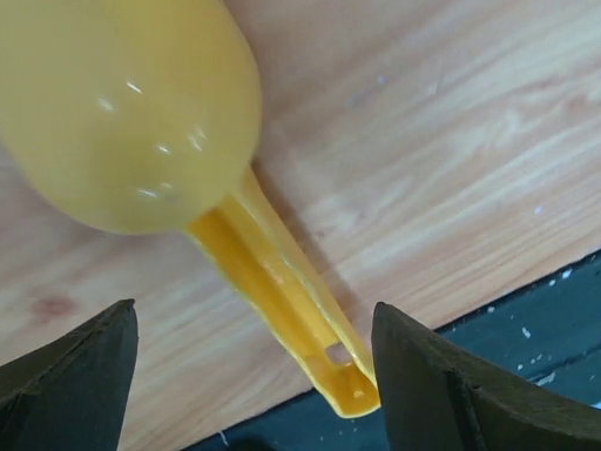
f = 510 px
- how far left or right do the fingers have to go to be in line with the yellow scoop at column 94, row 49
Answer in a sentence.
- The TCP must translate sideways to align with the yellow scoop, by 0.029 m left.
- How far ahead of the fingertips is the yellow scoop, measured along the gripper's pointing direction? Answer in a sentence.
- Moving straight along its axis, the tool tip reaches the level of the yellow scoop after 0.007 m.
